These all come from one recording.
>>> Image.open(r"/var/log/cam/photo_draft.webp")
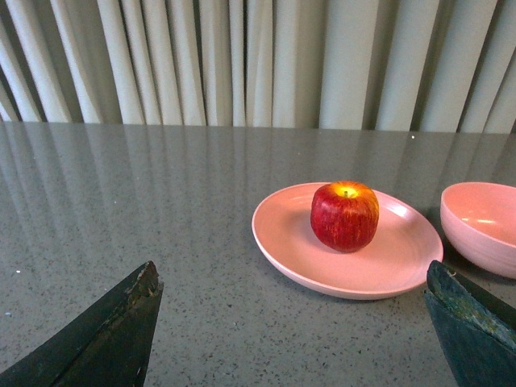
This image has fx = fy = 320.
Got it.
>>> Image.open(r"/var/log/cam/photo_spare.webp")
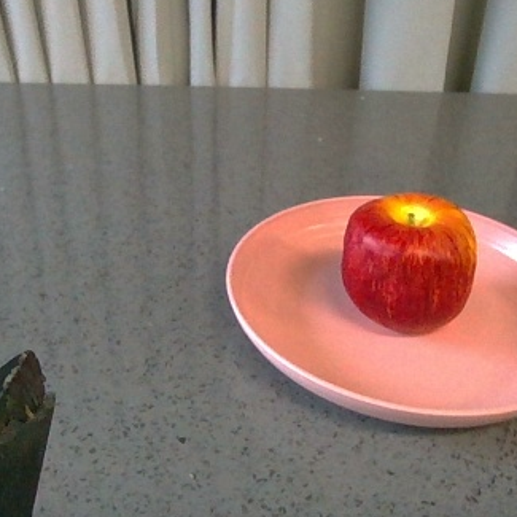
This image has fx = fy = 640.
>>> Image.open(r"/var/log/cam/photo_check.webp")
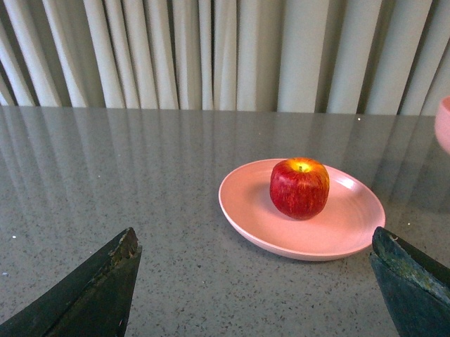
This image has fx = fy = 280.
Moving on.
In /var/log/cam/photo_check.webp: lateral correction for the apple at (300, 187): right
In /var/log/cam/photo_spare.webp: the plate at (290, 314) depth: 35.2 centimeters
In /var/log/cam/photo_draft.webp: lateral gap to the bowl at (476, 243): right: 19.0 centimeters
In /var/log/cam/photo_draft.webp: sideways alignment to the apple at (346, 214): right: 7.4 centimeters
